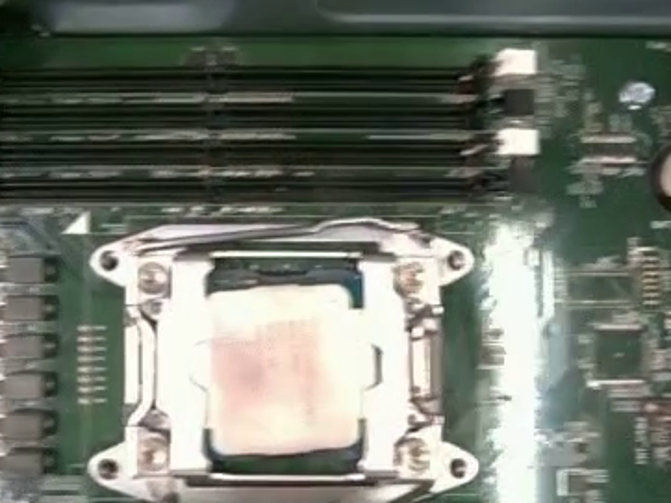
[request] What's the z-distance of the green circuit board at [623, 379] from the camera?
[reply] 210 mm
[request] Kindly provide the distance between the green circuit board at [623, 379] and the cpu cover at [417, 359].
[reply] 59 mm
[request] What depth does the camera see the cpu cover at [417, 359] at?
[reply] 198 mm
[request] Need depth of the point at [525, 262] from the camera.
[reply] 209 mm
